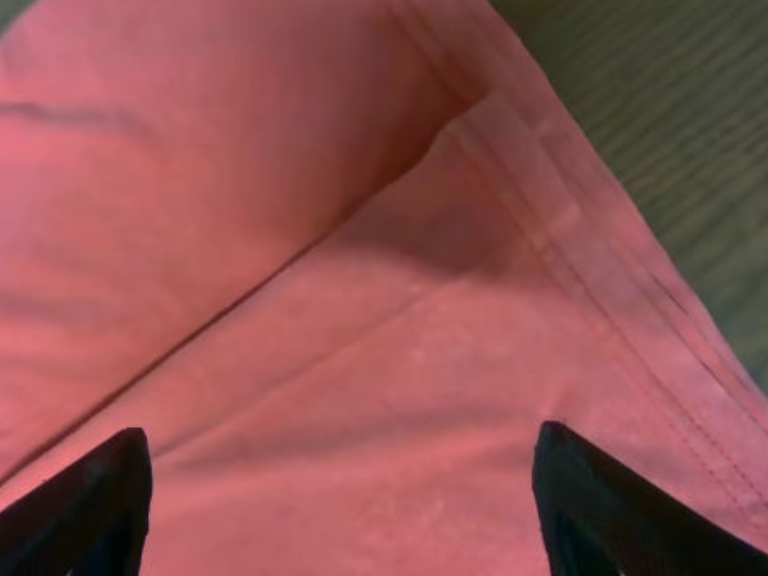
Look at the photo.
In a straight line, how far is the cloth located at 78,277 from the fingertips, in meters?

0.162

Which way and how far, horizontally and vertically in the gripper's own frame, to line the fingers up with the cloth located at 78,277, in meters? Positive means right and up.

-0.103, -0.022

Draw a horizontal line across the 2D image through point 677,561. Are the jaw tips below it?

no

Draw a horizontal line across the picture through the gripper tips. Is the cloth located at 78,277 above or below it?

above

